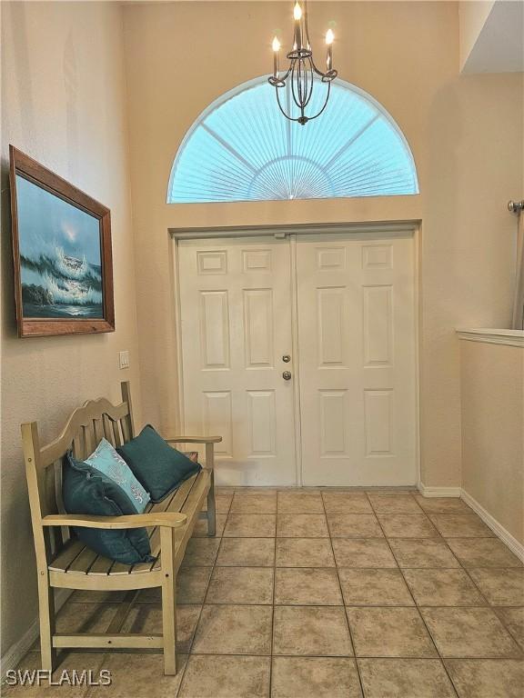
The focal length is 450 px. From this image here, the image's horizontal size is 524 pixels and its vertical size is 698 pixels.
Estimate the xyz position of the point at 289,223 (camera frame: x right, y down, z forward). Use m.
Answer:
(0.21, -0.95, 3.35)

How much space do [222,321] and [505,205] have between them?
7.46ft

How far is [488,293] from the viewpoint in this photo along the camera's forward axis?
3.29 m

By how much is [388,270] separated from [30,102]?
8.42ft

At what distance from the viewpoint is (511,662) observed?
69.4 inches

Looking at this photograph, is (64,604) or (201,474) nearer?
(64,604)

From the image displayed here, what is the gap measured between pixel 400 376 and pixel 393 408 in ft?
0.86

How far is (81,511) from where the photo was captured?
1776 mm

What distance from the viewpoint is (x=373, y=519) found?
303 centimetres

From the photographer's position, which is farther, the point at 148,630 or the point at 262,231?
the point at 262,231

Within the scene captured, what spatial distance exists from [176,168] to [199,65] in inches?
29.8

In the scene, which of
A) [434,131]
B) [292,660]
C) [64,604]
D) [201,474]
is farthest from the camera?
[434,131]

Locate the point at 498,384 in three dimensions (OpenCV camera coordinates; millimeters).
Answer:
(1471, 224, 2775)

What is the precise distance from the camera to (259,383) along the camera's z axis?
3.60 meters

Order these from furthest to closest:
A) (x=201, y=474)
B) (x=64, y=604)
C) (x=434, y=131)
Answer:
(x=434, y=131)
(x=201, y=474)
(x=64, y=604)

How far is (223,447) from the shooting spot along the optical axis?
3648 mm

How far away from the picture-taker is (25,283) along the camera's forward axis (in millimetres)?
1900

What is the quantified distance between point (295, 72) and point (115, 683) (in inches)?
154

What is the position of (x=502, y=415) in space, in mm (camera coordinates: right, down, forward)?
(1475, 410, 2730)

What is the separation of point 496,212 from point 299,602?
292cm

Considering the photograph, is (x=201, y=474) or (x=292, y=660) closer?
(x=292, y=660)

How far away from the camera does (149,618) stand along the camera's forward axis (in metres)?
2.04

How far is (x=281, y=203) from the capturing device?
3338 mm
